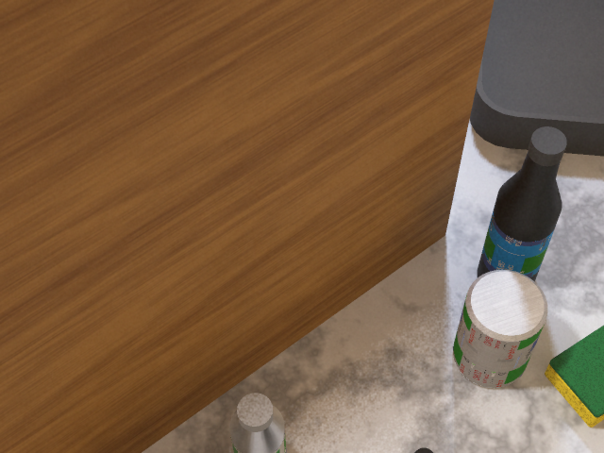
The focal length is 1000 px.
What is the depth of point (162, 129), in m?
0.625
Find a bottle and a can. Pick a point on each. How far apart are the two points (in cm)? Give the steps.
Bottle: at (258, 427), depth ~ 83.5 cm
Can: at (499, 327), depth ~ 89.5 cm
Difference across the image ~ 22.6 cm
Depth difference = 89.5 - 83.5 = 6.0 cm
Distance = sqrt(difference across the image**2 + depth difference**2) = sqrt(22.6**2 + 6.0**2) = 23.4 cm
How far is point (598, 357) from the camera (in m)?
0.965
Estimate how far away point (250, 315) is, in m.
0.898
